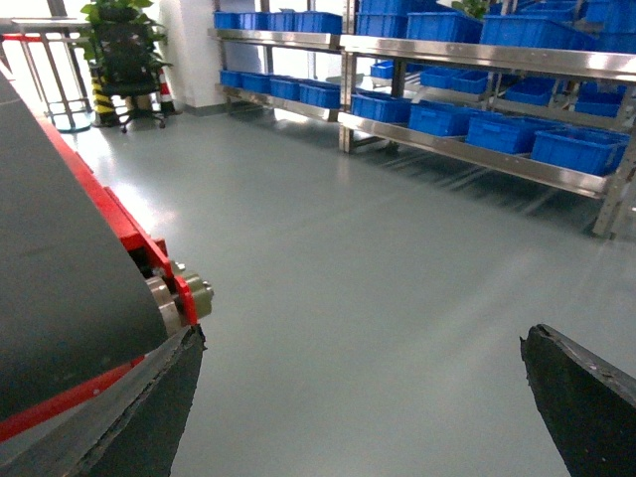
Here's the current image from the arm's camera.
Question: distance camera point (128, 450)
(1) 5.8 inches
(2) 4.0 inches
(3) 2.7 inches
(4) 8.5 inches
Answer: (3)

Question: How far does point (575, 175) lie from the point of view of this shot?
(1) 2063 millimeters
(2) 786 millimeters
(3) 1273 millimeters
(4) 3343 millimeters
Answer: (1)

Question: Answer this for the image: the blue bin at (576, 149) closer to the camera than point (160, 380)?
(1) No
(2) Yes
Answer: (1)

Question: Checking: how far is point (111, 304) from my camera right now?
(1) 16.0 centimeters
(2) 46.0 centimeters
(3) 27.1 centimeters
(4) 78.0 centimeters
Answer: (2)

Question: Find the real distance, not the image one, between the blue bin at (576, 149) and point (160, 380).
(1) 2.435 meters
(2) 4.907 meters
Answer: (1)

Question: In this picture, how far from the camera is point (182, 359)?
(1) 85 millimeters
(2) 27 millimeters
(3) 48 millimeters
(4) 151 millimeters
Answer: (1)

